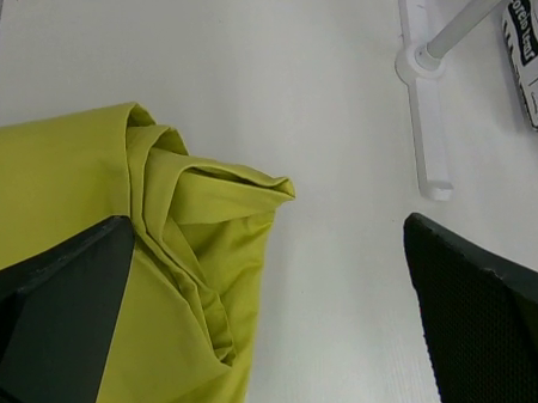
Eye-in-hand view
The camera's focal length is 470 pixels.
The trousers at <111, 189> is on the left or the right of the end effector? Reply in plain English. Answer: The answer is left.
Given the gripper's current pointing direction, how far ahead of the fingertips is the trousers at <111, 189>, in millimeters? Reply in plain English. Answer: Around 108 mm to go.
